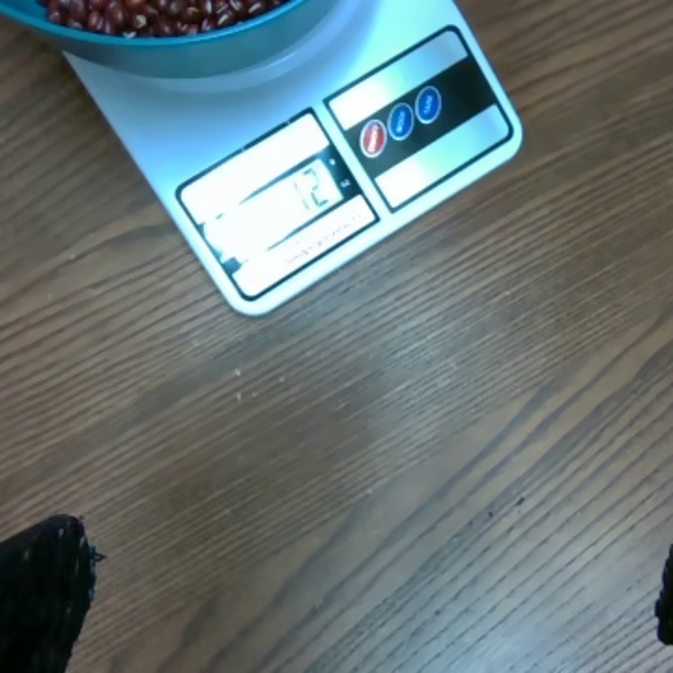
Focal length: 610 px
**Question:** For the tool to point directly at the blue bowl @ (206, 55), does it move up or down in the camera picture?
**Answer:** up

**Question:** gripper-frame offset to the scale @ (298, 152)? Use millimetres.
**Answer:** 38 mm to the left, 30 mm up and 195 mm forward

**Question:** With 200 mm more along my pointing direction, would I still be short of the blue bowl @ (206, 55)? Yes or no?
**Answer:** no

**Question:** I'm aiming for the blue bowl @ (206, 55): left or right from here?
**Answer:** left

